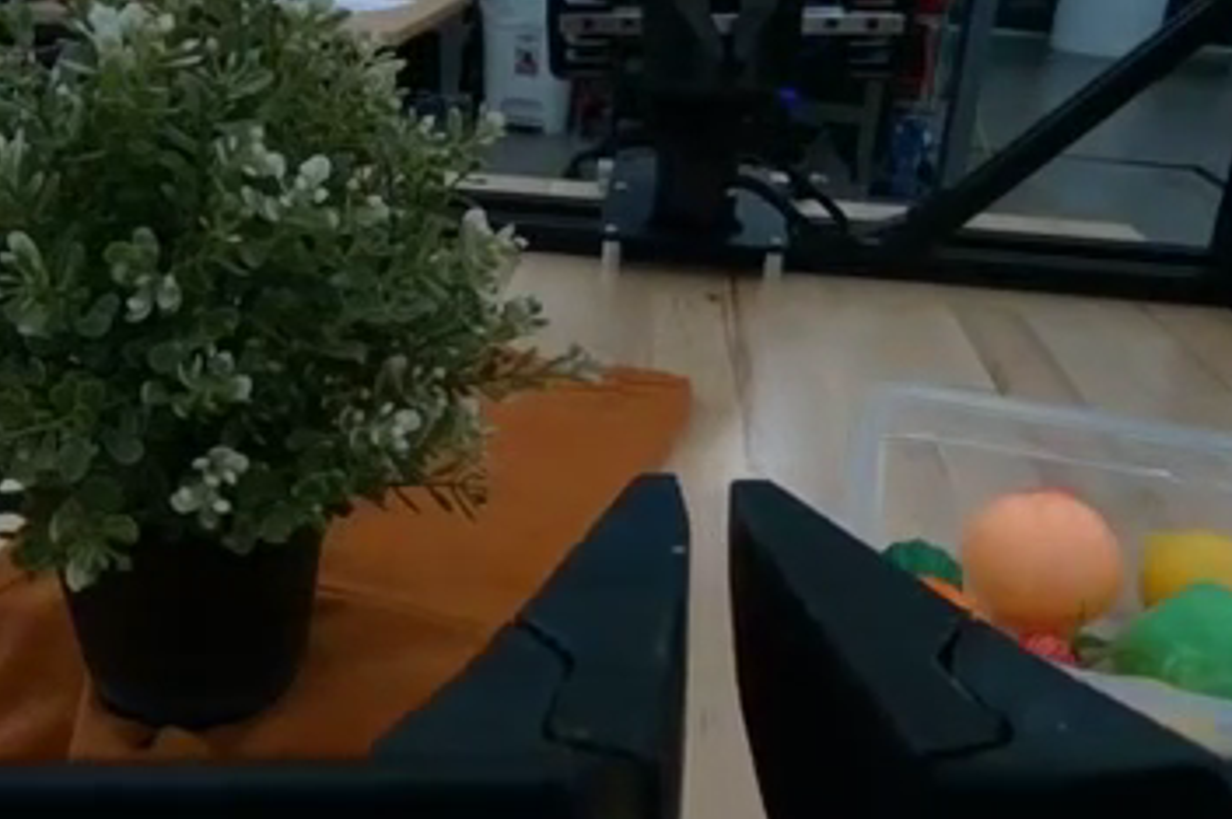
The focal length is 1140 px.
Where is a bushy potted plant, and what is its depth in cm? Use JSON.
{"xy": [152, 330], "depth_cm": 24.5}
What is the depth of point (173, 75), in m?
0.252
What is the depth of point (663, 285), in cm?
72.5
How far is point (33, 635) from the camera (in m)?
0.364
